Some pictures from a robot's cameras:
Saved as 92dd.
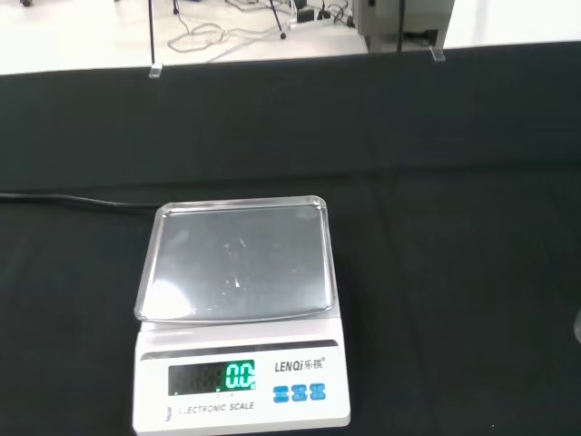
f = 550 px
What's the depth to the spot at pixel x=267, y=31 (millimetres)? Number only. 2845
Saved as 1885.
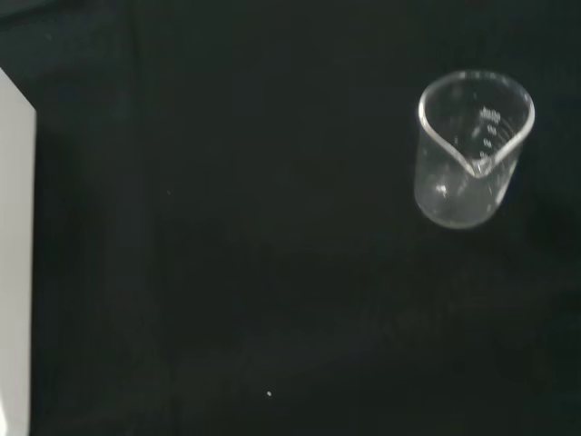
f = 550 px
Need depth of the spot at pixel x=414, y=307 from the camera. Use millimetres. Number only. 301
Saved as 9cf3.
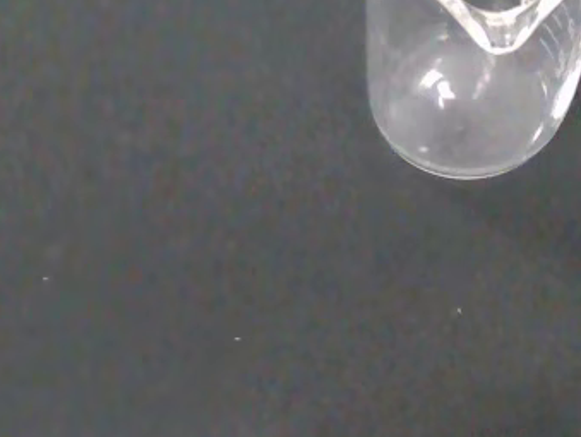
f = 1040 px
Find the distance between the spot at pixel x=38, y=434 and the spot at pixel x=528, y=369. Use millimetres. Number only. 115
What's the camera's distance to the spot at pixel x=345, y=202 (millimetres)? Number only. 264
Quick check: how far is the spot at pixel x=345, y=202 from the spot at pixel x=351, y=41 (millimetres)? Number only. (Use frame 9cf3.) 49
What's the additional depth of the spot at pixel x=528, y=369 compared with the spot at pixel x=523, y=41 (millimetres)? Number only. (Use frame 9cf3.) 42
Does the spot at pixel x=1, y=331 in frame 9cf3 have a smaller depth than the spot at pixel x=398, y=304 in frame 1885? yep
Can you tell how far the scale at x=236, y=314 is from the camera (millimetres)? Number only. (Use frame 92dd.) 513
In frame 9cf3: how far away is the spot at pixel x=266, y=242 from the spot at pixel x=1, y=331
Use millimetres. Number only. 69
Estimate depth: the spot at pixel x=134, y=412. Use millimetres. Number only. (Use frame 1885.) 290
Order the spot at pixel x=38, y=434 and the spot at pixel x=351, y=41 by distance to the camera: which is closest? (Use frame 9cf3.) spot at pixel x=38, y=434
